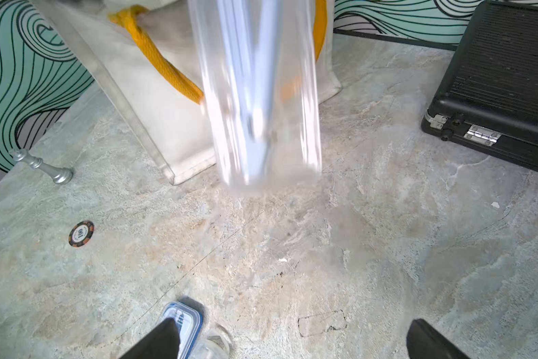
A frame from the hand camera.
(1) To move the poker chip at (81, 234) away from the middle of the image, do I slide it left or right?
Solution: left
(2) Suppose the picture is rotated 180 degrees. Which side of the gripper would the poker chip at (81, 234) then be on, left or right?
Solution: right
